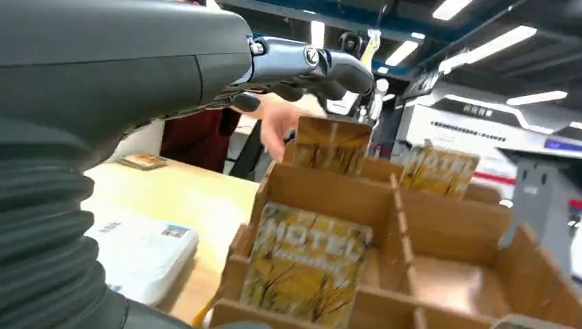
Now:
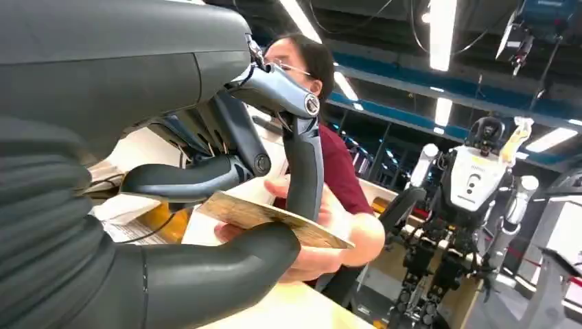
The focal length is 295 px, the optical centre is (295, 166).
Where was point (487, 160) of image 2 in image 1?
hidden
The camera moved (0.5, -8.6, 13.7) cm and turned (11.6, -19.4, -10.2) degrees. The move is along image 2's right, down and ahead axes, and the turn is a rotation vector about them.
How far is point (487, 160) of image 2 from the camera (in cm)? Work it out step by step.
Match in image 1: hidden, so can't triangulate
Depth ≈ 160.1 cm
